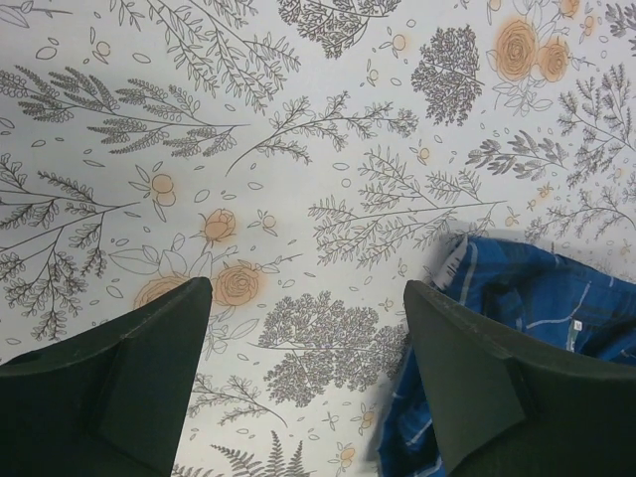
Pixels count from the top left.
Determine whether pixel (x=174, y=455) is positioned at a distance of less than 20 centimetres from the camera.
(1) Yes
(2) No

1

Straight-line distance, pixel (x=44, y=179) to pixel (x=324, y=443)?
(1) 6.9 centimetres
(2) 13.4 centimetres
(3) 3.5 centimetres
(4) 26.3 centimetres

4

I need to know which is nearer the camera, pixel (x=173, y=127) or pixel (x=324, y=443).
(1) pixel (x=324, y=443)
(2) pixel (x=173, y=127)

2

